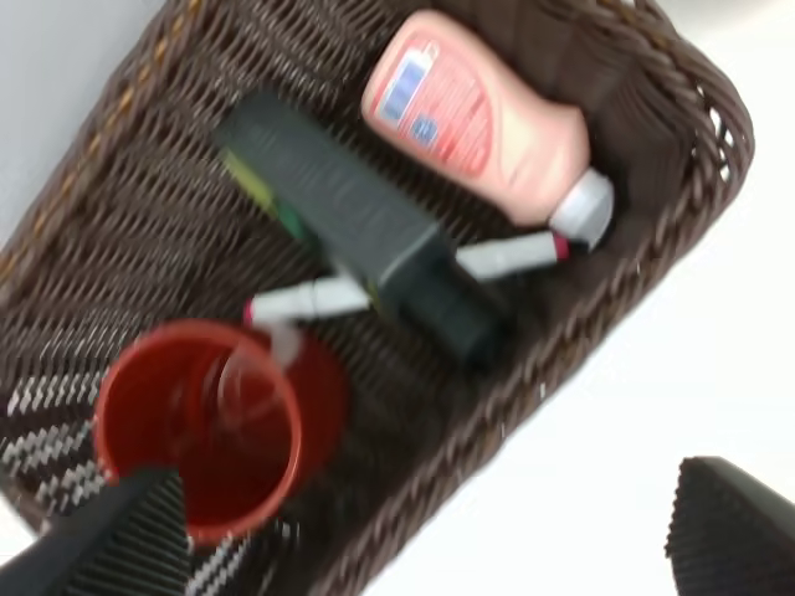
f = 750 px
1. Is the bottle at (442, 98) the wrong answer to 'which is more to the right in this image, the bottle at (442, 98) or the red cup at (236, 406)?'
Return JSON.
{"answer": "no"}
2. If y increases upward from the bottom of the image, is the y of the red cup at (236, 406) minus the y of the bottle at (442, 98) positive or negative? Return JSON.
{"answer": "negative"}
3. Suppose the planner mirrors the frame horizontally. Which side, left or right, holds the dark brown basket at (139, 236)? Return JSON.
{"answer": "right"}
